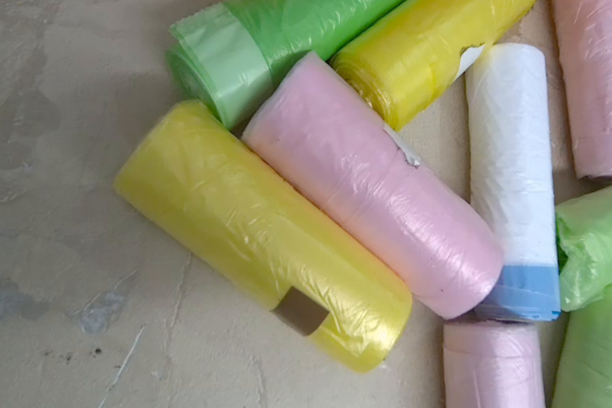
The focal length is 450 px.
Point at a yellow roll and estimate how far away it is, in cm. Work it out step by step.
Pixel: (264, 238)
Edges: (146, 136), (389, 350)
Size in the image = √((389 - 146)² + (350 - 136)²) = 324 px
Actual size ≈ 12.6 cm
Distance from the camera = focal length × actual size / size in the image = 450 × 12.6 / 324 = 17.5 cm
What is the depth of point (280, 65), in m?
0.199
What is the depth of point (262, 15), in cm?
19.8
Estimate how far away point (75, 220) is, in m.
0.188
